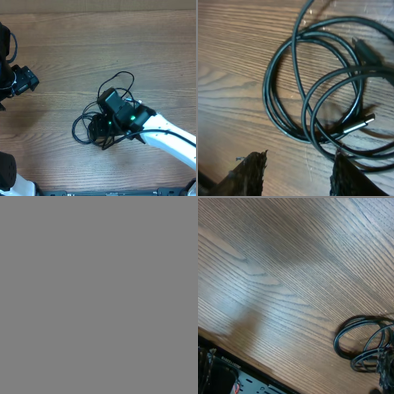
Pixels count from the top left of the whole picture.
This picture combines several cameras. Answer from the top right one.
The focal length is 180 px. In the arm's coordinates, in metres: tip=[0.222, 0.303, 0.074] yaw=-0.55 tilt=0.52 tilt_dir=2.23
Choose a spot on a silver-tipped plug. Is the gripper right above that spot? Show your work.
Silver-tipped plug: at (359, 124)
Spot straight below the gripper: (342, 115)
Error right in the picture: about 0.018 m
Error up in the picture: about -0.003 m
Picture right, in the arm's axes = (cos(yaw), sin(yaw)) = (cos(-0.55), sin(-0.55)) = (0.853, -0.523)
Picture up, in the arm's axes = (-sin(yaw), cos(yaw)) = (0.523, 0.853)
Move = error right * picture right + error up * picture up = 0.018 * (0.853, -0.523) + (-0.003) * (0.523, 0.853) = (0.014, -0.012) m
Goal = tip + move = (0.222, 0.303) + (0.014, -0.012) = (0.236, 0.291) m
Distance to move = sqrt(0.014^2 + (-0.012)^2) = 0.018 m
Lined up (within 0.02 m)? 0.018 < 0.02, so yes
